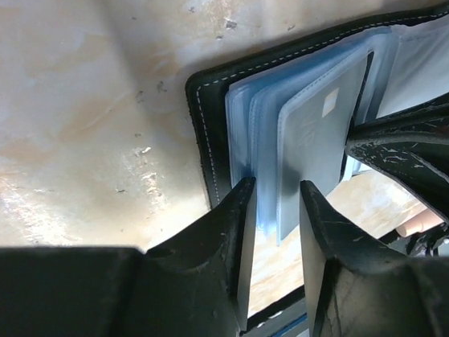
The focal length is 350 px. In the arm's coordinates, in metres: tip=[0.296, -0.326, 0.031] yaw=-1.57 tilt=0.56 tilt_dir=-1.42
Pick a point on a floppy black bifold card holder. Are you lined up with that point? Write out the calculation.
Floppy black bifold card holder: pixel (209, 83)
Going straight down, the gripper lands at: (275, 189)
Error right in the picture ≈ -0.019 m
Error up in the picture ≈ 0.057 m
Picture right, in the arm's axes = (cos(yaw), sin(yaw)) = (cos(-1.57), sin(-1.57)) = (0.001, -1.000)
Picture up, in the arm's axes = (-sin(yaw), cos(yaw)) = (1.000, 0.001)
Move = error right × picture right + error up × picture up = -0.019 × (0.001, -1.000) + 0.057 × (1.000, 0.001) = (0.057, 0.019) m
New position = tip + move = (0.296, -0.326) + (0.057, 0.019) = (0.353, -0.307) m
Length of the move = √(0.057² + 0.019²) = 0.060 m
Lined up (within 0.02 m)? 0.060 ≥ 0.02, so no
